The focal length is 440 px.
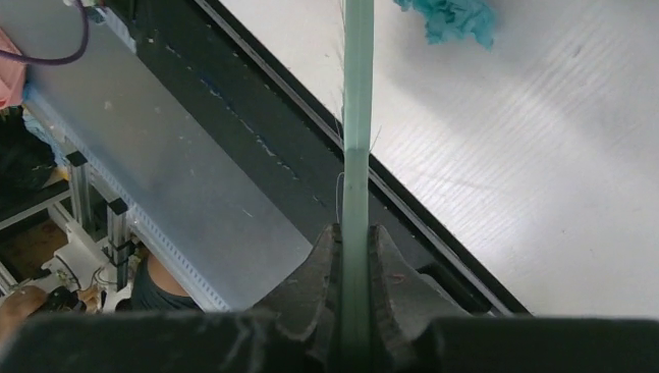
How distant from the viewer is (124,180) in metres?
0.779

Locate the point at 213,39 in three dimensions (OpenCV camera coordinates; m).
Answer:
(-0.113, -0.144, 0.437)

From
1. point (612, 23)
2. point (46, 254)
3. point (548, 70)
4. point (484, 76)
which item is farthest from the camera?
point (46, 254)

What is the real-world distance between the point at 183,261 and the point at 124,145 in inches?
8.75

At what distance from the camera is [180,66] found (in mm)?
492

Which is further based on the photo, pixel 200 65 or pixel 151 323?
pixel 200 65

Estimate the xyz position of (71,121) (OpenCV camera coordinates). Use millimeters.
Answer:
(-453, -114, 805)

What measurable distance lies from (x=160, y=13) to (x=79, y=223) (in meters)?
0.730

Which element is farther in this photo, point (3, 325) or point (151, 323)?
point (3, 325)

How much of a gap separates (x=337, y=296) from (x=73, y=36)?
68.8cm

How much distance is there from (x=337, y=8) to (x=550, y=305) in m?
0.275

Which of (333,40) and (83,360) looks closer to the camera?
(83,360)

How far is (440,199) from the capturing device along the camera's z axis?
0.346m

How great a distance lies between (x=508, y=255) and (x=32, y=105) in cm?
94.2

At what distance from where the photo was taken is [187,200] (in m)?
0.653

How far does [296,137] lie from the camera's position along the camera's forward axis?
16.75 inches

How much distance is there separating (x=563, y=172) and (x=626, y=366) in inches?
10.71

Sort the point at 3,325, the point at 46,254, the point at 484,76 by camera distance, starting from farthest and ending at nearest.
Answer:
the point at 46,254 → the point at 3,325 → the point at 484,76

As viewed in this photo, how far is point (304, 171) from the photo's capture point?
443mm

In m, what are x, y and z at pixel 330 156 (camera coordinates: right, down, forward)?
(0.002, -0.028, 0.408)

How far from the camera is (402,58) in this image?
1.004ft

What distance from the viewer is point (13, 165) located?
2.378m

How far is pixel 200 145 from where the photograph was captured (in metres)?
0.548
